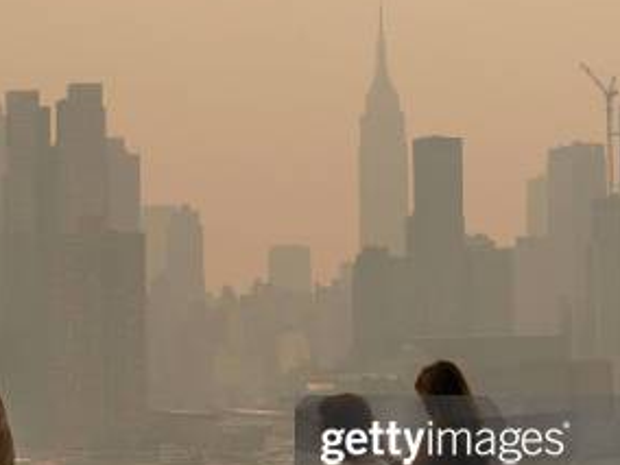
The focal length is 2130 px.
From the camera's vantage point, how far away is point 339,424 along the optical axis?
286 inches

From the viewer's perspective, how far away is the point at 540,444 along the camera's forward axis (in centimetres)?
2059

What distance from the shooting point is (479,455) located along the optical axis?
8.68 metres

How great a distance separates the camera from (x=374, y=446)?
738 cm

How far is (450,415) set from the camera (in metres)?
8.48

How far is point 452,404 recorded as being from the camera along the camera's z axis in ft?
27.8
